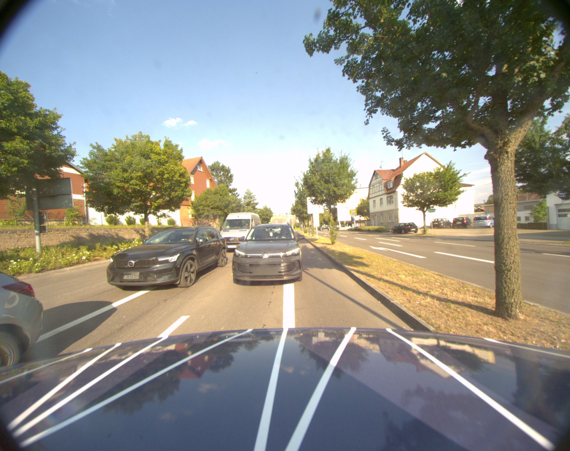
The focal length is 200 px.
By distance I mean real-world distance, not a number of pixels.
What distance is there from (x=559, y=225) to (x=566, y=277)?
2642 centimetres

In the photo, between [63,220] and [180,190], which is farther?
[63,220]

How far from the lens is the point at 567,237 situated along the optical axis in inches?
545

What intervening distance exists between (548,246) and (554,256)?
4.44m

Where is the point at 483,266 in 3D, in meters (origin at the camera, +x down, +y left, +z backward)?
(1.36, -7.01, -7.12)

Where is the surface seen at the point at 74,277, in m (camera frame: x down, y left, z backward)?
(1.84, 7.80, -7.38)

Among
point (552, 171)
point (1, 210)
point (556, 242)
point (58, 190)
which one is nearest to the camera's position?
point (58, 190)

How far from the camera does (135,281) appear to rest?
447 centimetres

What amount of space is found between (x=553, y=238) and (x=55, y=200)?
29.9 metres

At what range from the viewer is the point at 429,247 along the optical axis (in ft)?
41.4

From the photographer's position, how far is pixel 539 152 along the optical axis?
1113 centimetres

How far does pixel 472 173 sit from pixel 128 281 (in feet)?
87.9

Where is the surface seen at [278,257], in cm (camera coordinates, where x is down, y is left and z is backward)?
(71, 18, -474)

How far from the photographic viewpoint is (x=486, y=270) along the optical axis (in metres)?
6.42

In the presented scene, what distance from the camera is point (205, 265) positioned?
637 centimetres

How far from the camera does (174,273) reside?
469 centimetres

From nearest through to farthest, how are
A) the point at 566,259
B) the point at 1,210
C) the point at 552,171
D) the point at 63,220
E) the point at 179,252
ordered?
the point at 179,252 < the point at 566,259 < the point at 552,171 < the point at 1,210 < the point at 63,220

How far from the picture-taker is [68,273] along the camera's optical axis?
7.82 metres

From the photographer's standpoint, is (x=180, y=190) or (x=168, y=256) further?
(x=180, y=190)

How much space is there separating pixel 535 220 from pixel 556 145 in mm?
35274

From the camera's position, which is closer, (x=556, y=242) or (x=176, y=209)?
(x=556, y=242)

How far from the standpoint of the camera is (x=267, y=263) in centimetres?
470

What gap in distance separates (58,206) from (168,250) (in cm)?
852
